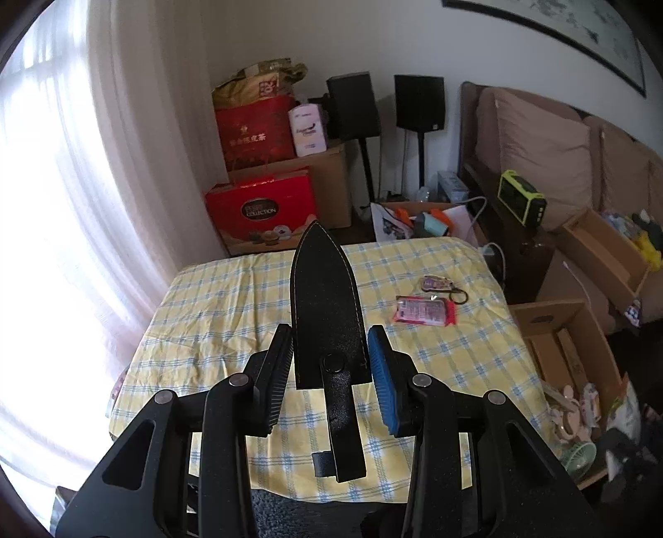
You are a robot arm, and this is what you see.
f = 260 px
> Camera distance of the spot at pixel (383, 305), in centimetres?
35.2 centimetres
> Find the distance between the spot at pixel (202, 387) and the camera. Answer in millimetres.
277 millimetres
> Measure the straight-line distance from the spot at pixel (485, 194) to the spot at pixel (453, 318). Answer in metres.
0.547 metres
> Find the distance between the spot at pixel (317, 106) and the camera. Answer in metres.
0.657 metres
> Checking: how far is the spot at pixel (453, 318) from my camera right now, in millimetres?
311 millimetres
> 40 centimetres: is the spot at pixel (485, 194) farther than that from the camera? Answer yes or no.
yes
